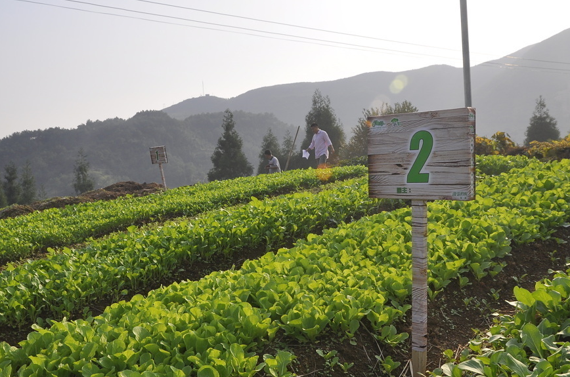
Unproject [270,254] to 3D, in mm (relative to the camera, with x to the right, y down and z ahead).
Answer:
(-165, 781, 5008)

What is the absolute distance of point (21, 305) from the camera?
15.1ft

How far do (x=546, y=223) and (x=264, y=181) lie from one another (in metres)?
9.26

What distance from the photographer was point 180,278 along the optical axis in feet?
19.6

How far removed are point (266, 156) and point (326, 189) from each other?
118ft

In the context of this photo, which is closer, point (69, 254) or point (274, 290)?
point (274, 290)

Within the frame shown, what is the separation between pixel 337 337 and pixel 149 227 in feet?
21.0

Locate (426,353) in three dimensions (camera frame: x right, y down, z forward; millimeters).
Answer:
(1065, 1246, 3172)

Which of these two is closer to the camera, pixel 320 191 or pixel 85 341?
pixel 85 341

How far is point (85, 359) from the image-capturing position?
2.95 metres

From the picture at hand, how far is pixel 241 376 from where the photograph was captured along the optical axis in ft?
9.29

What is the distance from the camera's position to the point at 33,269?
5.38 m

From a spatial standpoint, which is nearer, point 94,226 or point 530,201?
point 530,201

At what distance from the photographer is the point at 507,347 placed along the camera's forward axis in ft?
8.60

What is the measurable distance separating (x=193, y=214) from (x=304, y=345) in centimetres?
807

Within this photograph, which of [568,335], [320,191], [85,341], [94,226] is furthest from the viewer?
[320,191]

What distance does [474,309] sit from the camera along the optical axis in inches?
165

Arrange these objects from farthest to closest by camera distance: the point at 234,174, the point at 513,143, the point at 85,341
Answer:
the point at 234,174 → the point at 513,143 → the point at 85,341

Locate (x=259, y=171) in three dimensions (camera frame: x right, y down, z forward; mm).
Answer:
(-2969, -1952, 50792)

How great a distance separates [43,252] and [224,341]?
7.49 m

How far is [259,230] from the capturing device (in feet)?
22.6

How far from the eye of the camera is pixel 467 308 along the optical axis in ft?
13.7

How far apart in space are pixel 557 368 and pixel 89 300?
4833mm
